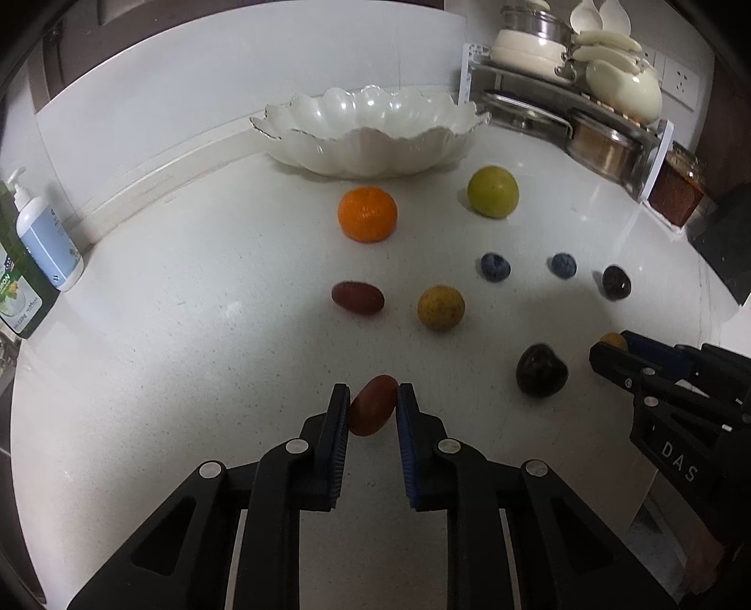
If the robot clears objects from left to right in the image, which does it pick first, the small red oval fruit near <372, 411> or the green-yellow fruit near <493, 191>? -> The small red oval fruit
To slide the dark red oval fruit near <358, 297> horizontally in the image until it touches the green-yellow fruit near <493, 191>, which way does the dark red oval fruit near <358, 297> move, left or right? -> Right
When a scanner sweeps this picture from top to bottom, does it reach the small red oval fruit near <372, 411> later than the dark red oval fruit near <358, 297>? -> Yes
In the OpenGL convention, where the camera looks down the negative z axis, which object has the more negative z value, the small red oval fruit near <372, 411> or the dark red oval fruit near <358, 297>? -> The dark red oval fruit
